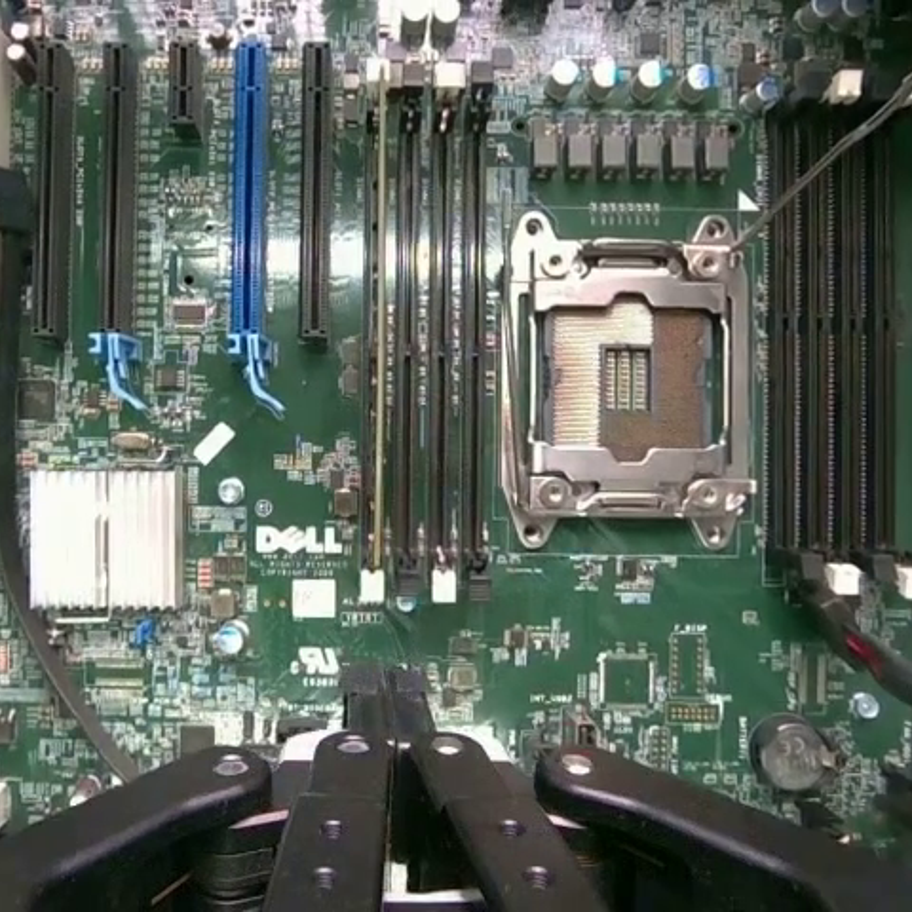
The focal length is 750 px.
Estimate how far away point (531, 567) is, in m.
0.230
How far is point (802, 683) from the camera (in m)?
0.229
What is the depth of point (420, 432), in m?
0.228
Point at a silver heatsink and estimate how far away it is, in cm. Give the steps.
Position in the image: (107, 531)
Endpoints: (29, 544), (181, 544)
Apparent size = 181 − 29 = 152 px
Real size ≈ 4.6 cm
Depth = focal length × real size ÷ apparent size = 750 × 4.6 ÷ 152 = 22.7 cm
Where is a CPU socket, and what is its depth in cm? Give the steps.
Position in the image: (626, 333)
Endpoints: (626, 516), (628, 239)
Apparent size = √((628 − 626)² + (516 − 239)²) = 277 px
Real size ≈ 8.4 cm
Depth = focal length × real size ÷ apparent size = 750 × 8.4 ÷ 277 = 22.7 cm
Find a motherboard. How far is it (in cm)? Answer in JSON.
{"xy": [418, 365], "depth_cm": 22.9}
